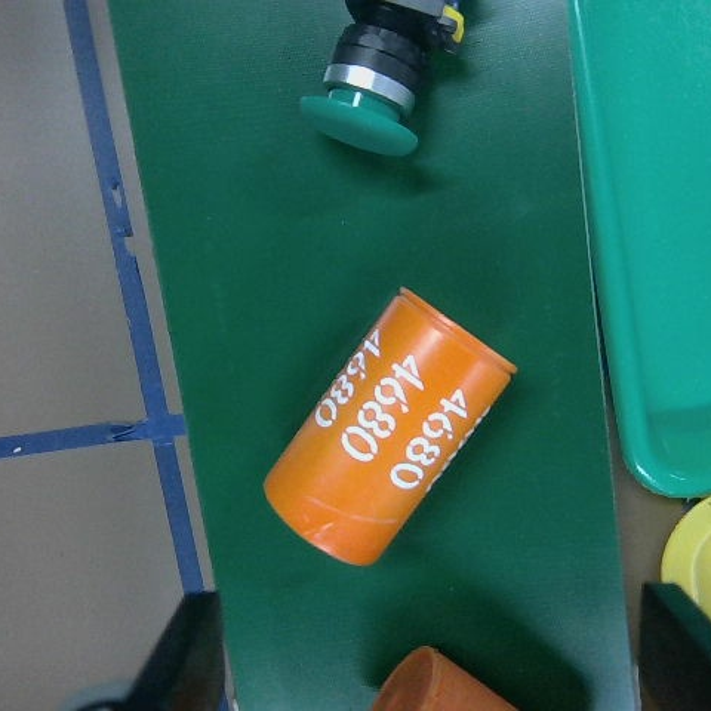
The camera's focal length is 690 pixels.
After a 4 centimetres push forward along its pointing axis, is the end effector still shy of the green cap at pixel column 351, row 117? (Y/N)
Y.
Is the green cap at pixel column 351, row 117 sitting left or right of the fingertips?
Left.
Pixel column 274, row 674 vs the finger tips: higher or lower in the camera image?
Lower.
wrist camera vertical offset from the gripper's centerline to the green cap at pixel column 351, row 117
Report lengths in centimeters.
Up by 12.3 centimetres.
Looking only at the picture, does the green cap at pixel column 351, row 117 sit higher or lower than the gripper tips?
Higher.
